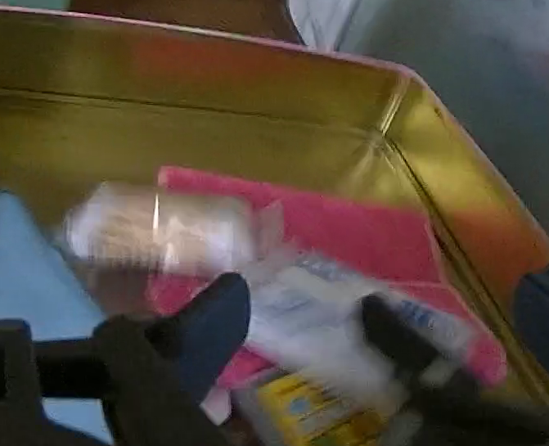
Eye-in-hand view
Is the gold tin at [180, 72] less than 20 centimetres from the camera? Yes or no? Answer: No
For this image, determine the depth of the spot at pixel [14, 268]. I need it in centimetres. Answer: 22.2 centimetres from the camera.
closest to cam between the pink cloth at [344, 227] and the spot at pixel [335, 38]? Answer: The pink cloth at [344, 227] is nearer.
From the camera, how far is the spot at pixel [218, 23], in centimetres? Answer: 47.4 centimetres.
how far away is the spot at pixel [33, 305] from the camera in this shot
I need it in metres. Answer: About 0.209 metres from the camera.
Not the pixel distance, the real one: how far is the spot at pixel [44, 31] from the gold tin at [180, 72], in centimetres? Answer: Close to 8.8 centimetres.
